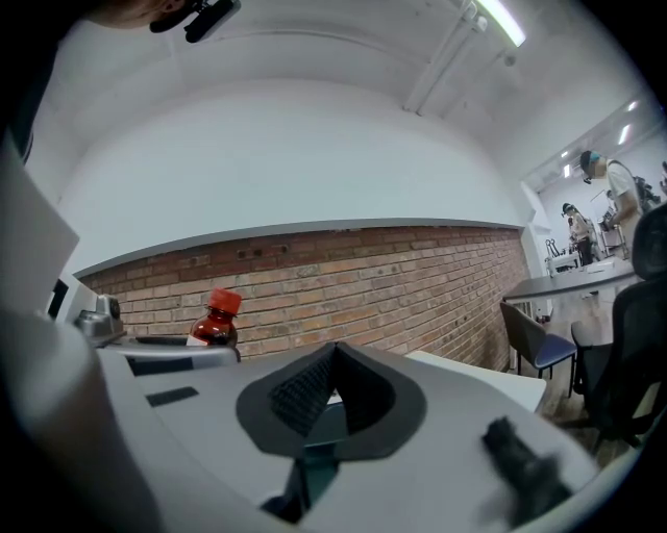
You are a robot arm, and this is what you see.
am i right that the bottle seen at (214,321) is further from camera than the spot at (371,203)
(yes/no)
no
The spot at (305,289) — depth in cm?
approx. 68.4 cm
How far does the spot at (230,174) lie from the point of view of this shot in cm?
approx. 58.4 cm
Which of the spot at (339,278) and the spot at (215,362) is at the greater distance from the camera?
the spot at (339,278)
